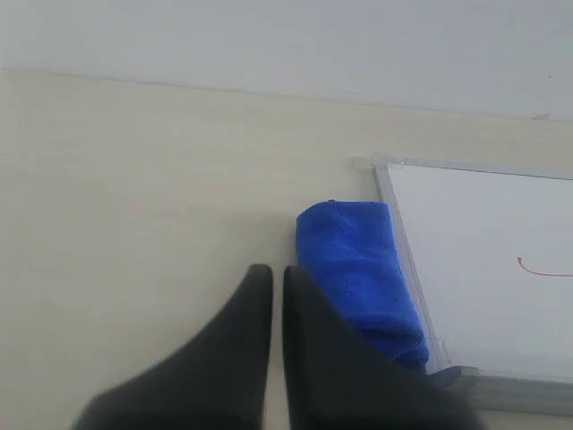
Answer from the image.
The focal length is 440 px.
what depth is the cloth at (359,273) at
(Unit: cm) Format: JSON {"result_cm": 33.4}
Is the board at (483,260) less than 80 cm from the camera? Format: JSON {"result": true}
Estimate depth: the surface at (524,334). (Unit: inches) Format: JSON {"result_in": 13.5}
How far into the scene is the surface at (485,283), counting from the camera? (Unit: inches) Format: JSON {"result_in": 15.1}
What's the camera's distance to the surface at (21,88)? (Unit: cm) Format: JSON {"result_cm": 61.2}
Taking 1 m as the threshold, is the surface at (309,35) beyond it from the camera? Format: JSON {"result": false}
